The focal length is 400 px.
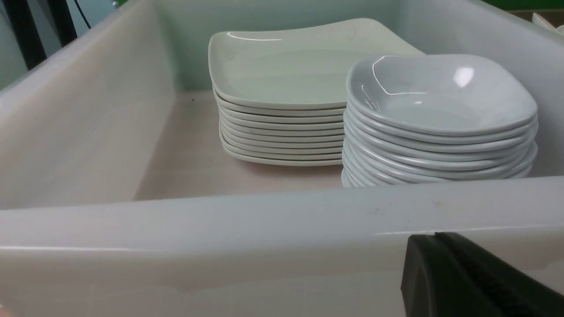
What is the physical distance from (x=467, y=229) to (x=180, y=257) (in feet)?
0.30

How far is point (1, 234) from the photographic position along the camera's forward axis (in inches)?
5.37

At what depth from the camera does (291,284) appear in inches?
5.47

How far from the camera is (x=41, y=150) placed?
0.835ft

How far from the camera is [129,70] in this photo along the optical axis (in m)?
0.42

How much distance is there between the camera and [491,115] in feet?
0.94

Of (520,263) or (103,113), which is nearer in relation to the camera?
(520,263)

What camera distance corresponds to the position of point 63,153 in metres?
0.28

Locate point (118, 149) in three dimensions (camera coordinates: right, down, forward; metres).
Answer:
(-0.155, -0.014, 0.376)

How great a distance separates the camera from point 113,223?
138mm

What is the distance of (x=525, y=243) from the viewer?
128 millimetres

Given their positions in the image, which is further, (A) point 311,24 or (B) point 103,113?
(A) point 311,24

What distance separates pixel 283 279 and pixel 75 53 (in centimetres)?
26.8

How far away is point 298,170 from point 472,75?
186 millimetres

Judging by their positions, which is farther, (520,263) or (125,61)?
(125,61)

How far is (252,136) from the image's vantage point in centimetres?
38.5

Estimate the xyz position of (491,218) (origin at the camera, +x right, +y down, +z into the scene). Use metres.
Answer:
(0.067, 0.018, 0.130)

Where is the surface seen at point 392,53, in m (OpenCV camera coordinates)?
(0.142, -0.145, 0.522)

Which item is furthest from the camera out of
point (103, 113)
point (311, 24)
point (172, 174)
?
point (311, 24)

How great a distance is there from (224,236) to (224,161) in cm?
31.9

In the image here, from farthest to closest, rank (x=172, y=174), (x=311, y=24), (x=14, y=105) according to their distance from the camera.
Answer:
(x=311, y=24), (x=172, y=174), (x=14, y=105)

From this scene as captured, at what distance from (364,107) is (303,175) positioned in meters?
0.16

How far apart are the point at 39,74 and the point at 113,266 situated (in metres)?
0.20
